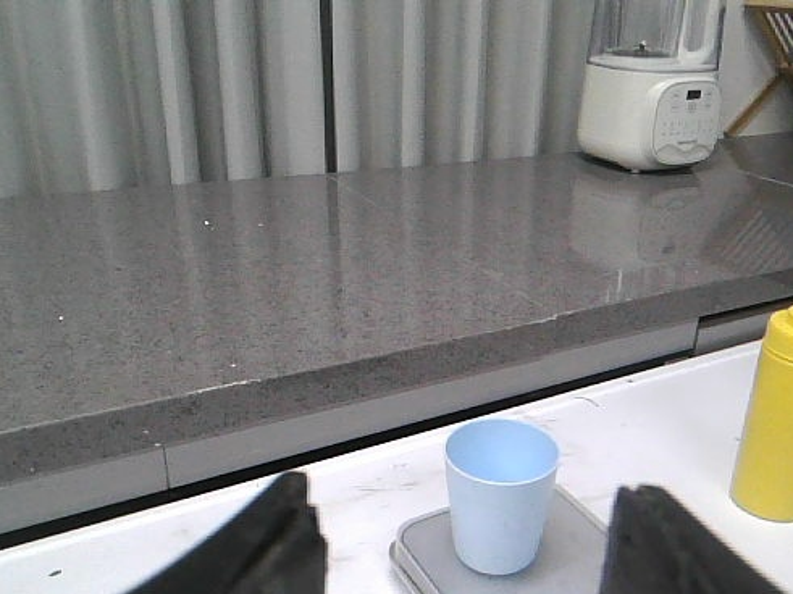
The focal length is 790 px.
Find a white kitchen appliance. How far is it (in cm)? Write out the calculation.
Position in the image: (651, 104)
Opposite edges: (585, 81), (717, 87)
Span in the image = √((717 − 585)² + (87 − 81)²) = 132 px
Real span ≈ 21.8 cm
Distance from the camera = focal length × real span ÷ span in the image = 790 × 21.8 ÷ 132 = 130.5 cm
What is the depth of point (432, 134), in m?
1.36
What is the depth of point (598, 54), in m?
1.40
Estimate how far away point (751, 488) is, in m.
0.65
